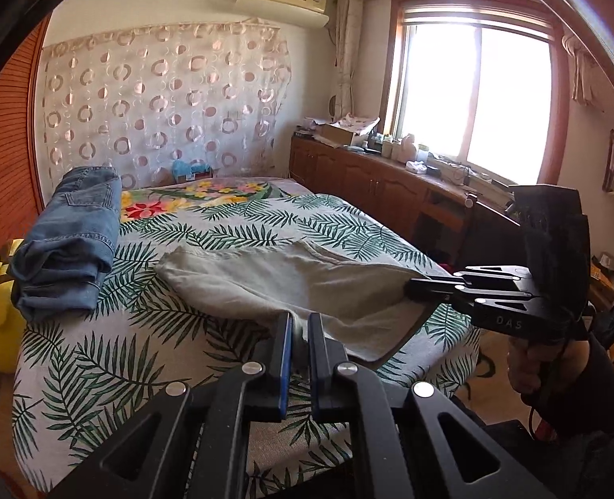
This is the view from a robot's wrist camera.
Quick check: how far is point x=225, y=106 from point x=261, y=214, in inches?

70 inches

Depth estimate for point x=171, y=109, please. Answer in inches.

59 inches

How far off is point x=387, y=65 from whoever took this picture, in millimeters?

1549 millimeters

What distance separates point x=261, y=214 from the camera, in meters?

0.47 meters

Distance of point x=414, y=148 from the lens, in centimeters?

149 centimeters

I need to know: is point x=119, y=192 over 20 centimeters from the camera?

yep

